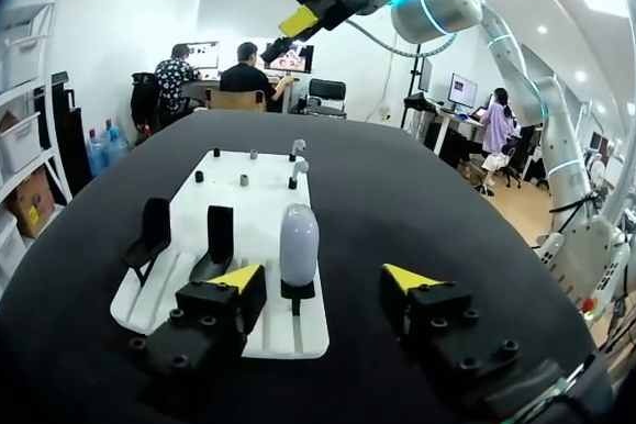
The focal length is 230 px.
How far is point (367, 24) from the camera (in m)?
2.382
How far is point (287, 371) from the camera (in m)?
0.103
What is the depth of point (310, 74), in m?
2.353
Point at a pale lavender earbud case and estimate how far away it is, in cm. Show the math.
Location: (299, 240)
Edge pixels: (279, 246), (318, 246)
Size in the image = 318 − 279 = 39 px
Real size ≈ 2.2 cm
Distance from the camera = focal length × real size ÷ size in the image = 230 × 2.2 ÷ 39 = 13.0 cm
